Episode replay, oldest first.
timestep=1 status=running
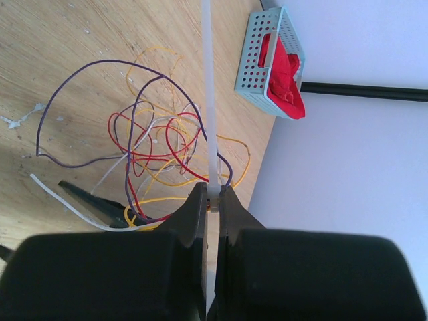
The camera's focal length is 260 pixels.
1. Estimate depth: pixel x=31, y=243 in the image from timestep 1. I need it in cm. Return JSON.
{"estimate_cm": 3}
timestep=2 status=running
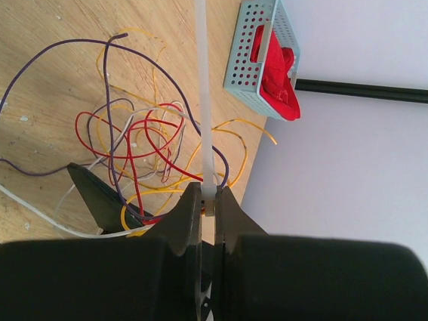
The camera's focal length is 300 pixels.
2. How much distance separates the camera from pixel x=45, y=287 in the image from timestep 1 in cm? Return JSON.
{"estimate_cm": 3}
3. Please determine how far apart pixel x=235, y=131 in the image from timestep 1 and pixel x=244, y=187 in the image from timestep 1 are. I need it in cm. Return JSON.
{"estimate_cm": 21}
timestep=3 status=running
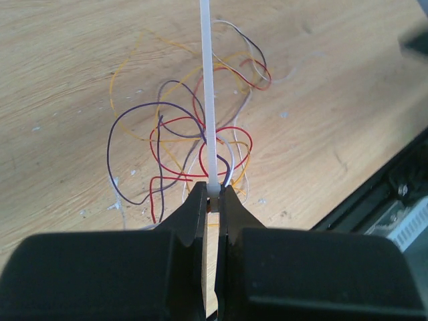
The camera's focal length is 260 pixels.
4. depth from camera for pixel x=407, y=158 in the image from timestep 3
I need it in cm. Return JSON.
{"estimate_cm": 46}
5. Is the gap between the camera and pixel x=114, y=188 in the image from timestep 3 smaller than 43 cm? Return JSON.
{"estimate": true}
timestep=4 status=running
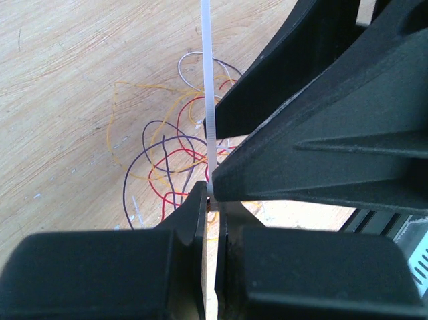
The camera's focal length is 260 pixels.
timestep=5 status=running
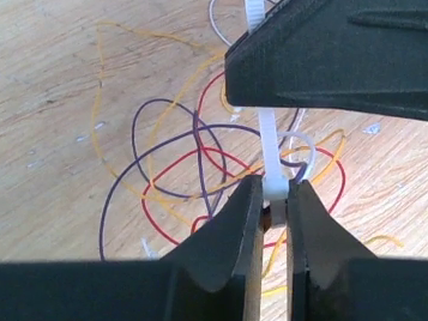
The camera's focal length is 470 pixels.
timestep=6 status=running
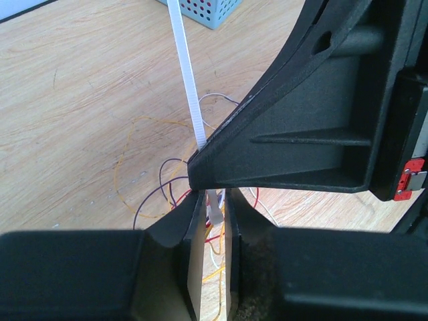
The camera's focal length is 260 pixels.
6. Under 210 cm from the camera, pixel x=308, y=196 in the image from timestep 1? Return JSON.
{"estimate": true}
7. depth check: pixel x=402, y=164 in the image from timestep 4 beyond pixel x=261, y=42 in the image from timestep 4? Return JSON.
{"estimate": false}
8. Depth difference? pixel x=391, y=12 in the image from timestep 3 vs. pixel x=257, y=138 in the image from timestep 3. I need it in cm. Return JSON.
{"estimate_cm": 13}
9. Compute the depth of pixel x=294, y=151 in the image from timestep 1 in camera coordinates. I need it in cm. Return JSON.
{"estimate_cm": 94}
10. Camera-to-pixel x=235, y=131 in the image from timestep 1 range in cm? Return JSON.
{"estimate_cm": 68}
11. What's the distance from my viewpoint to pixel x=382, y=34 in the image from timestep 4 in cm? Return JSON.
{"estimate_cm": 7}
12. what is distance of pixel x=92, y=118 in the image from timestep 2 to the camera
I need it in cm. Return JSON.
{"estimate_cm": 34}
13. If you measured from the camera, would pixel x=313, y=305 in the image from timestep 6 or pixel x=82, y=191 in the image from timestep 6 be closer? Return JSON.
{"estimate": "pixel x=313, y=305 in the image from timestep 6"}
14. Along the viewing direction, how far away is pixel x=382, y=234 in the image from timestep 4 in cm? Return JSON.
{"estimate_cm": 37}
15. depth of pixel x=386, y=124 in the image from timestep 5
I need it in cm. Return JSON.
{"estimate_cm": 39}
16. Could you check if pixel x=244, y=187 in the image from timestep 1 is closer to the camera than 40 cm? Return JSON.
{"estimate": false}
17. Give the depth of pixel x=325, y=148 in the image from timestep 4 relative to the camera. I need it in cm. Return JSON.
{"estimate_cm": 9}
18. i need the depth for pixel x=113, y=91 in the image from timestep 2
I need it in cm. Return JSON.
{"estimate_cm": 36}
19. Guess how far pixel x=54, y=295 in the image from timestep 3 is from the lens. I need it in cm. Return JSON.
{"estimate_cm": 3}
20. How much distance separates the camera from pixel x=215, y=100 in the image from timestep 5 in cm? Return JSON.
{"estimate_cm": 38}
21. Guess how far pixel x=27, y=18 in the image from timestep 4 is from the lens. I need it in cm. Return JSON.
{"estimate_cm": 41}
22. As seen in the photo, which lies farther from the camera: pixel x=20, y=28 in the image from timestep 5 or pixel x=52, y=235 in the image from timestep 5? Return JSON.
{"estimate": "pixel x=20, y=28 in the image from timestep 5"}
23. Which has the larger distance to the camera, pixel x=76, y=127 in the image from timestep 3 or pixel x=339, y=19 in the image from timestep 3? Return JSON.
{"estimate": "pixel x=339, y=19 in the image from timestep 3"}
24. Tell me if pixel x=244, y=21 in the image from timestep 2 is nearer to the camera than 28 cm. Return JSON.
{"estimate": false}
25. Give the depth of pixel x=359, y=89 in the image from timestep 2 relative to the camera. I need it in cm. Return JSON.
{"estimate_cm": 92}
